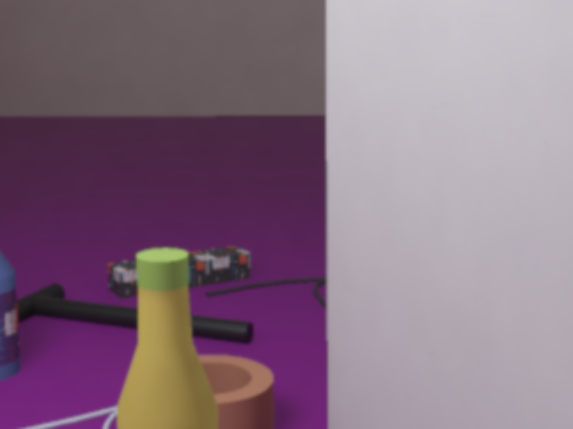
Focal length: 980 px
* **direct distance the surface at (282, 374)–the surface at (201, 334) (inches):** 5.2
* **the surface at (282, 374) z-depth (inches):** 39.6
* **lens-to-surface at (130, 273) distance (inches):** 49.5
* **the surface at (403, 39) vs the surface at (306, 318) farther:** surface at (306, 318)
* **direct distance the surface at (306, 318)–the surface at (130, 273) (inches):** 9.5
* **distance camera to the surface at (439, 70) (inches):** 17.0
